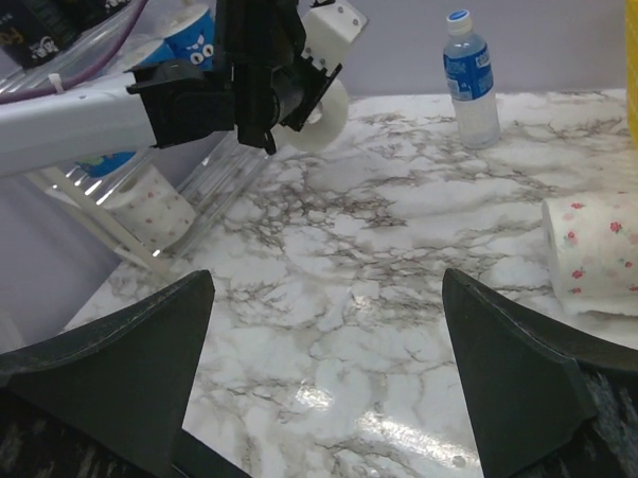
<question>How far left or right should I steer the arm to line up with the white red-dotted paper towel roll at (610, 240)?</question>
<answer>Right: 25.8cm</answer>
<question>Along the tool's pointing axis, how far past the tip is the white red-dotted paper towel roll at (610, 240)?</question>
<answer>15.4cm</answer>
